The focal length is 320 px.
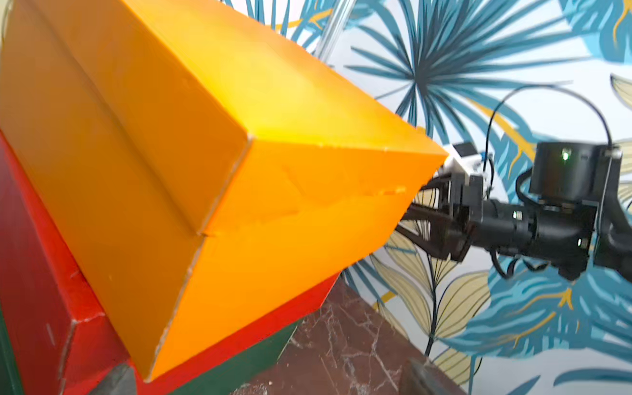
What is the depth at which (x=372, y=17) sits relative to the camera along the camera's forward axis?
815mm

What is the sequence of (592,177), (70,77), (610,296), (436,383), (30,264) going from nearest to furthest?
(436,383) < (70,77) < (30,264) < (592,177) < (610,296)

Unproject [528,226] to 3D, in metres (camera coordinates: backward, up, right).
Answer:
(-0.406, -0.030, 0.233)

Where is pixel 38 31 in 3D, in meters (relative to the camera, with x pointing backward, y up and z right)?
(-0.166, 0.093, -0.165)

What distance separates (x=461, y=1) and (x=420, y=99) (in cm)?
19.4

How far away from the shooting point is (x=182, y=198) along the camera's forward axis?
11.1cm

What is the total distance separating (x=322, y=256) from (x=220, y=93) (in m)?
0.15

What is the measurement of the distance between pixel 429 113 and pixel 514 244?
1.378 ft

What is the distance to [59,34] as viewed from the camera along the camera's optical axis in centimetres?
15.0

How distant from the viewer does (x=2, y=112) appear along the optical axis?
0.21 meters

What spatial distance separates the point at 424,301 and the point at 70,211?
769 mm

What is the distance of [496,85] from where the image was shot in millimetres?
697

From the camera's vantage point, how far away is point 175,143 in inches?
4.38

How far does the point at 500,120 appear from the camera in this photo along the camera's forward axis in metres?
0.70

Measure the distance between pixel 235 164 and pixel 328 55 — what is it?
0.85 metres

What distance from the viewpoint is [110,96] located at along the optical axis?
129mm

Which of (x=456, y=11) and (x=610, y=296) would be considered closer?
(x=610, y=296)

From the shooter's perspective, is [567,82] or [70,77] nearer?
[70,77]

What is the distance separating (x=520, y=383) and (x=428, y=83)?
599 millimetres

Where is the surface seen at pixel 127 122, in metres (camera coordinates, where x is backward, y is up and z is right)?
(-0.124, 0.029, -0.079)

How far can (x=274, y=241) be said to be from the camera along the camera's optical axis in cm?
15.5

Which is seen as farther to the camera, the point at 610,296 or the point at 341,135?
the point at 610,296

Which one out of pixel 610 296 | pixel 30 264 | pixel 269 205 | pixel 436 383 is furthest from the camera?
pixel 610 296
